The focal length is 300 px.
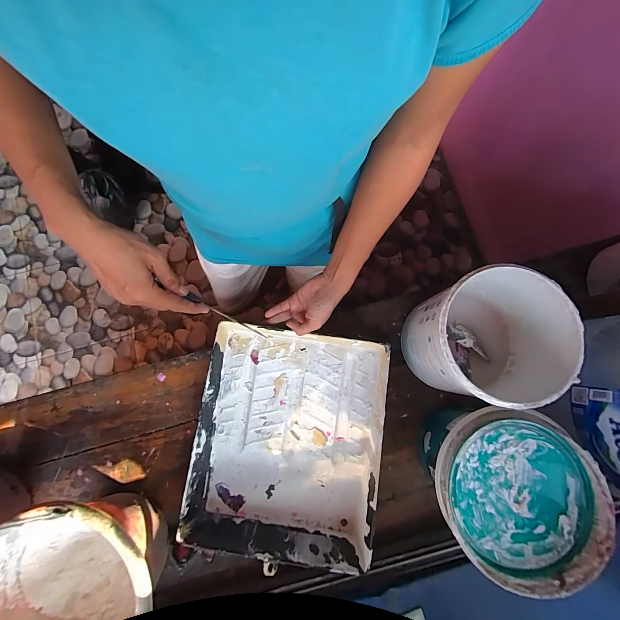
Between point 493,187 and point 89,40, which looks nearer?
point 89,40

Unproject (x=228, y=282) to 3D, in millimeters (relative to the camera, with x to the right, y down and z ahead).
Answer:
(-182, -61, 670)

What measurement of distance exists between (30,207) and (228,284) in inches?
53.76

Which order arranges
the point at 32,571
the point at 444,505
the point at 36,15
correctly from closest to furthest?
the point at 36,15 → the point at 444,505 → the point at 32,571

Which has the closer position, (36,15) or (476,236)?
(36,15)

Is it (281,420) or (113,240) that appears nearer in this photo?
(113,240)

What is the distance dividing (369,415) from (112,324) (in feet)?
4.107

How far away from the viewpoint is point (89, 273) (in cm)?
136.4

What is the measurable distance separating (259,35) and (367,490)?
0.550 metres

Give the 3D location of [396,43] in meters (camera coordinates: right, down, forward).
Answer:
(0.046, -0.142, 0.160)

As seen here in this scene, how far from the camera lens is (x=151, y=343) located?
4.128ft

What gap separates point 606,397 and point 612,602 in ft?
1.063

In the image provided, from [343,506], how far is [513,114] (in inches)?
56.92

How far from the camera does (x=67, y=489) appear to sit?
516 millimetres

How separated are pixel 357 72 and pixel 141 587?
21.57 inches

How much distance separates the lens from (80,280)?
133.9cm

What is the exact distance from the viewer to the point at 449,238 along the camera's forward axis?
137.6 centimetres

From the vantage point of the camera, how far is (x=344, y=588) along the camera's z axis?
456 mm

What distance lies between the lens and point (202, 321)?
128.8 centimetres

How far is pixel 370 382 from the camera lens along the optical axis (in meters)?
0.511

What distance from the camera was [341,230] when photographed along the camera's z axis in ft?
1.416

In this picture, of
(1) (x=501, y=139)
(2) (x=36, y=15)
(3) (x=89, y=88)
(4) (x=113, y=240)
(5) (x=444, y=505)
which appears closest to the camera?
(2) (x=36, y=15)

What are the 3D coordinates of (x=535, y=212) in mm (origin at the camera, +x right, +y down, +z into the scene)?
(808, -348, 1080)
